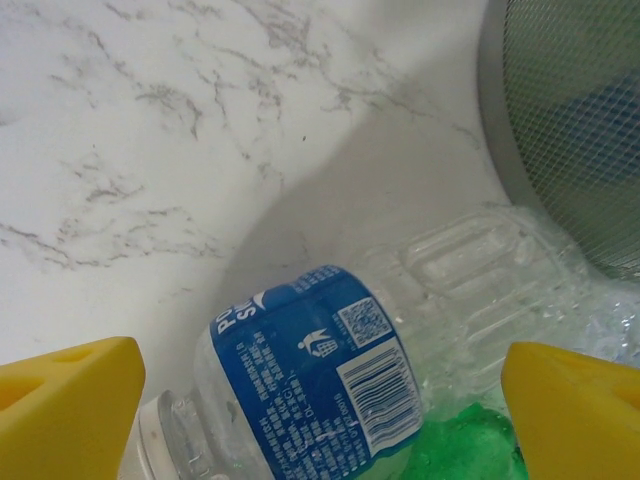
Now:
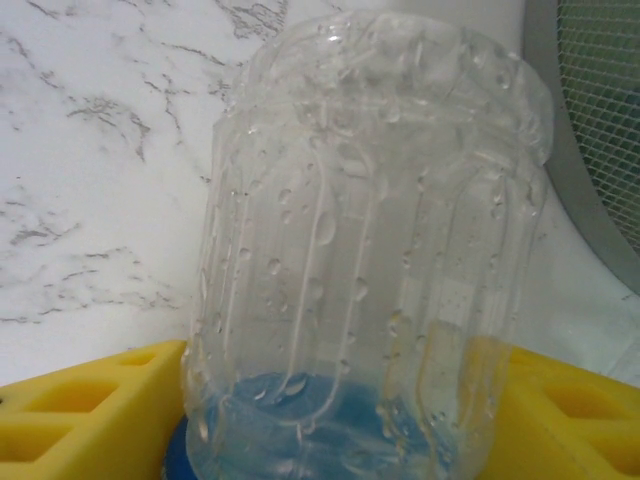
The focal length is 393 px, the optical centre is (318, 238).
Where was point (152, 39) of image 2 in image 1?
[205, 42]
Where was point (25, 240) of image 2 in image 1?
[98, 198]
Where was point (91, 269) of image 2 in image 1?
[152, 223]
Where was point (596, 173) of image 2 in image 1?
[528, 163]
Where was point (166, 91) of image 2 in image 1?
[215, 84]
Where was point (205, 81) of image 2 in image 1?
[246, 78]
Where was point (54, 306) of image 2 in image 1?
[121, 253]
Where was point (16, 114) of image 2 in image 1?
[93, 94]
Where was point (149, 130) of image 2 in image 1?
[201, 114]
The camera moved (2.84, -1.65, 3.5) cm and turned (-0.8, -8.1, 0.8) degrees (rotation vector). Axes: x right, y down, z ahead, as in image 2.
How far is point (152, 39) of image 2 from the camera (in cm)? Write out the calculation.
Match in image 1: (205, 42)
Lens distortion: small
Without the rotation = (205, 42) rotated by (0.8, 8.1, -0.8) degrees = (260, 42)
Shift in x = 260 - 152 = 108 px
Pixels from centre = 260 - 318 = -58 px
Depth = (focal length · move right - pixels from centre · move ahead) / shift = (393 · 2.84 - (-58) · 3.5) / 108 = (1116.12 - (-203)) / 108 = 1319.12 / 108 = 12.2 cm
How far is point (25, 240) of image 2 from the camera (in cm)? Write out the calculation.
Match in image 1: (98, 198)
Lens distortion: small
Without the rotation = (98, 198) rotated by (0.8, 8.1, -0.8) degrees = (165, 198)
Shift in x = 165 - 25 = 140 px
Pixels from centre = 165 - 318 = -153 px
Depth = (focal length · move right - pixels from centre · move ahead) / shift = (393 · 2.84 - (-153) · 3.5) / 140 = (1116.12 - (-535.5)) / 140 = 1651.62 / 140 = 11.8 cm
